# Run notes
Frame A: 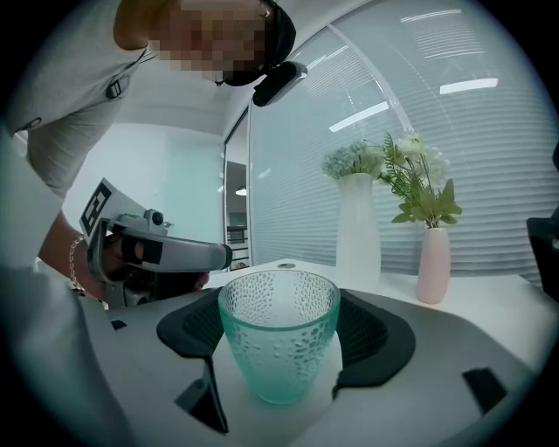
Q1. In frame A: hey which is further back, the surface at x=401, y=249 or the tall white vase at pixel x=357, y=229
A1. the surface at x=401, y=249

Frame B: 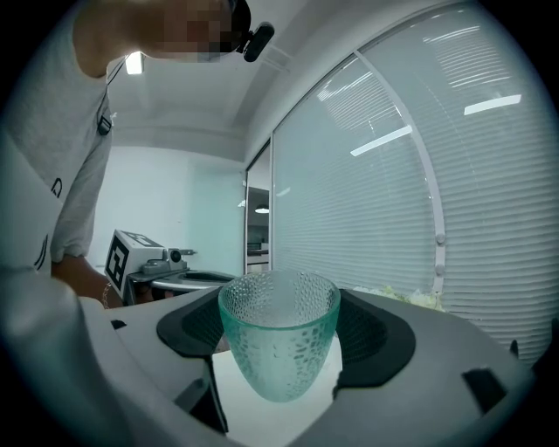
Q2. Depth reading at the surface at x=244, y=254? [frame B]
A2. about 81 inches

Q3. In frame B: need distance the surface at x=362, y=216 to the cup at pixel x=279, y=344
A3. about 24 inches

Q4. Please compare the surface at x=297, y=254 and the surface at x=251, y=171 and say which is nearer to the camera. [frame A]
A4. the surface at x=297, y=254

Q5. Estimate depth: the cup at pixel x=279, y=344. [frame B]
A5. about 2 inches

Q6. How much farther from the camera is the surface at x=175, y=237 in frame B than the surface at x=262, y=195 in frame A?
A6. 22 inches

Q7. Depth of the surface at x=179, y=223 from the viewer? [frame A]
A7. about 61 inches

